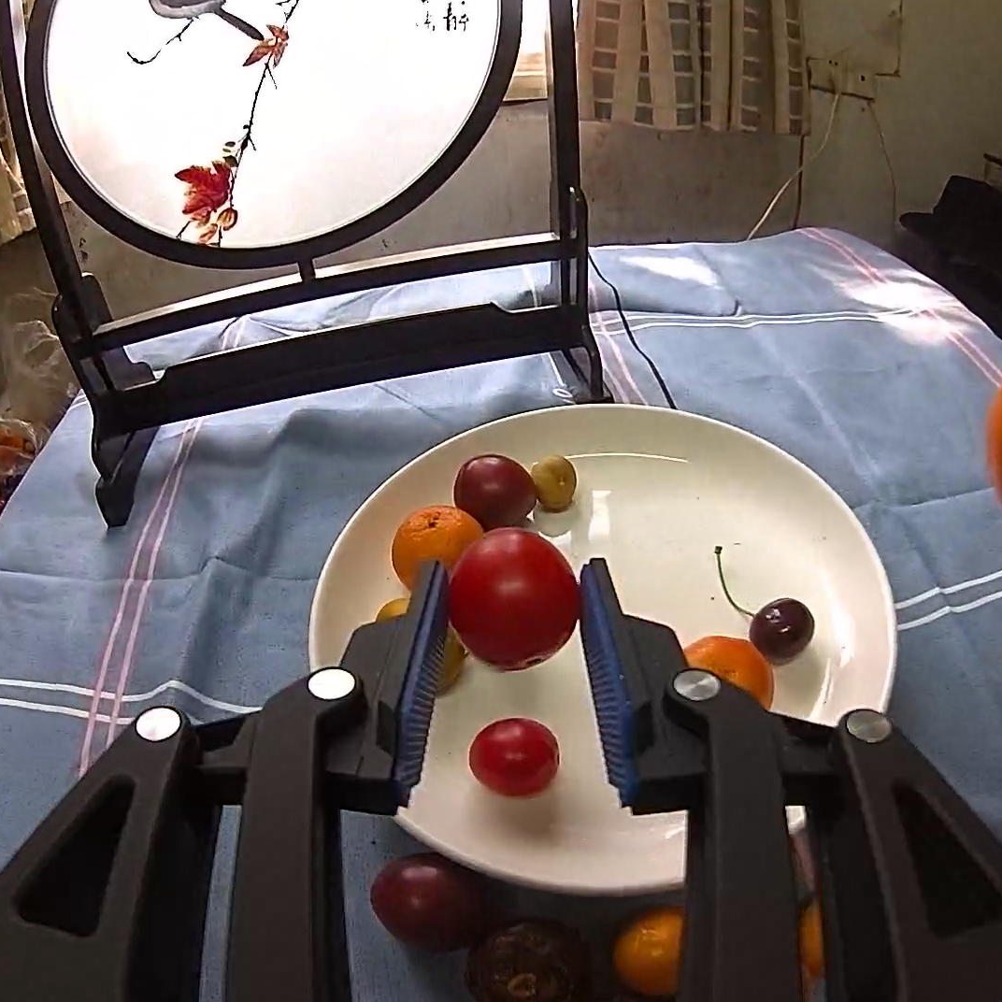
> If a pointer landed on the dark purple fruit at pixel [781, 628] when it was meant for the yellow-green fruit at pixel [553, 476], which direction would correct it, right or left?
left
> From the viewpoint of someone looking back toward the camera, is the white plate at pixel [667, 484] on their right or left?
left
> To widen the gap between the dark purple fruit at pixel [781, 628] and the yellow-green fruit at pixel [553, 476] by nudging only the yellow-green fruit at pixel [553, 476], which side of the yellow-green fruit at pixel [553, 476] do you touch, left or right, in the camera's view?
right
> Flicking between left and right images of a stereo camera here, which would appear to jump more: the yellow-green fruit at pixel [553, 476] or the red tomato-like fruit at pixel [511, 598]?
the red tomato-like fruit
